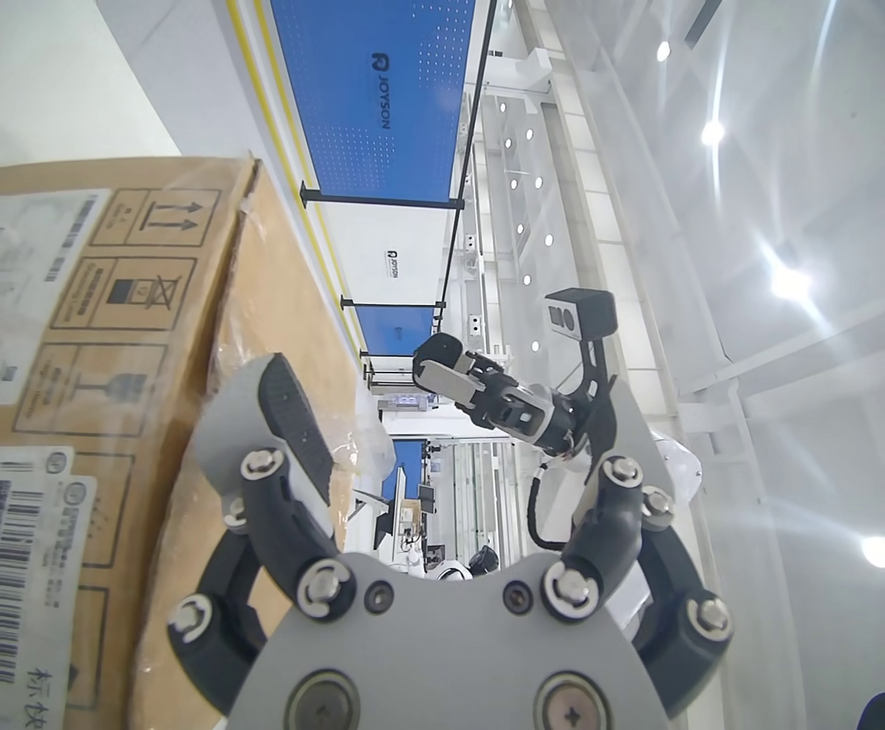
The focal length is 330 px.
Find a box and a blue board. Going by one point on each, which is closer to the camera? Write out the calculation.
Box: at (115, 254), depth ~ 12.4 cm
Blue board: at (376, 75), depth ~ 165.6 cm
Compare the depths: 12.4 < 165.6
Closer to the camera: box
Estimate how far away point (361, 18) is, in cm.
142.7
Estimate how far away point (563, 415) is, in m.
0.31
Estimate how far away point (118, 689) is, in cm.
8.3
